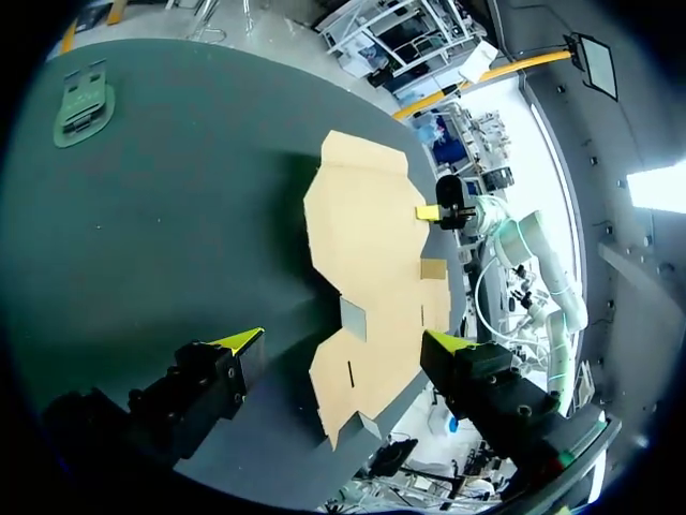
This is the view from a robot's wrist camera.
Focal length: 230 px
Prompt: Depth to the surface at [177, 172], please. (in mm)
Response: About 159mm.

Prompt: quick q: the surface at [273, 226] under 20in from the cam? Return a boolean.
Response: True

